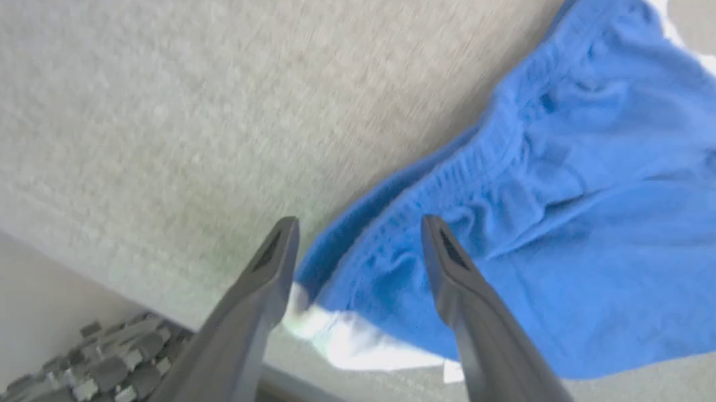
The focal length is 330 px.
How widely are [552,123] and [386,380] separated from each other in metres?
0.16

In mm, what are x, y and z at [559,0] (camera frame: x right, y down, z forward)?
(109, -109, 176)

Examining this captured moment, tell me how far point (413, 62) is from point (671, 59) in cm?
13.5

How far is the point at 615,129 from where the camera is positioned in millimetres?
164

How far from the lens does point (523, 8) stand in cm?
16.7

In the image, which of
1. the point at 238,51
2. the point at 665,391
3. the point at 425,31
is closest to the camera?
the point at 238,51

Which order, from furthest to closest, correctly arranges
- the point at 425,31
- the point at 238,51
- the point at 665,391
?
the point at 665,391 → the point at 425,31 → the point at 238,51

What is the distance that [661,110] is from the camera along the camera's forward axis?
161 millimetres

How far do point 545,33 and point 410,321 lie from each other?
0.16m

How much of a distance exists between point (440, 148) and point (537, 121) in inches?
2.20

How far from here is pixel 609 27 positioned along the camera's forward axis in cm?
15.8

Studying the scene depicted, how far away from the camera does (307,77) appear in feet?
0.44

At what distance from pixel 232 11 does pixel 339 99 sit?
0.05 metres

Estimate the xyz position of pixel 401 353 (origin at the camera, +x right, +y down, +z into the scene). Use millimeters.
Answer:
(21, 76, 163)

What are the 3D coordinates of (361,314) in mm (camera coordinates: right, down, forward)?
(2, 53, 152)

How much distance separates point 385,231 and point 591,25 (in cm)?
13.9

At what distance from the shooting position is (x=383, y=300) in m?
0.15

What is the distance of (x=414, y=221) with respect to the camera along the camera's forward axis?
14.0cm

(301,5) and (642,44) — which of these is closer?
(301,5)

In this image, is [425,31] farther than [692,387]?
No

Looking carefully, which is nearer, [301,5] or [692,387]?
[301,5]

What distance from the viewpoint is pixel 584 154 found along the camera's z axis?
157 mm

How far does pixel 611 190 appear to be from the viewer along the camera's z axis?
15.9cm
